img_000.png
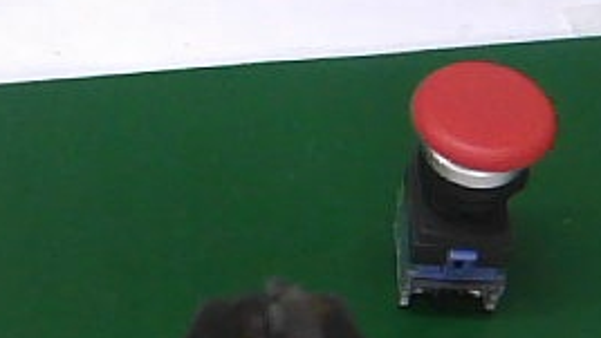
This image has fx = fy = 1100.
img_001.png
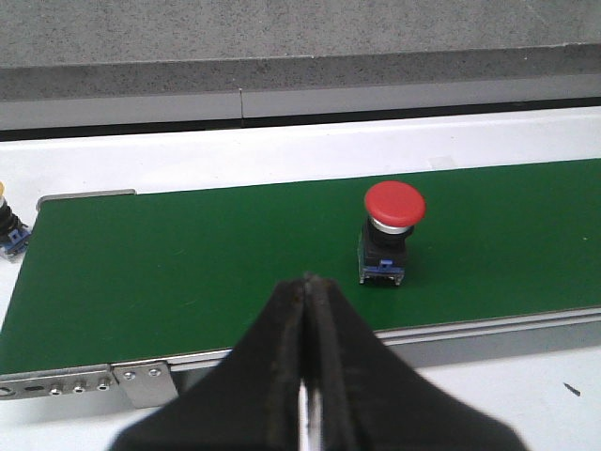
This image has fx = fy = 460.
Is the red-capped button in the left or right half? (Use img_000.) right
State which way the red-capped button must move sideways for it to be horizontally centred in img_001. left
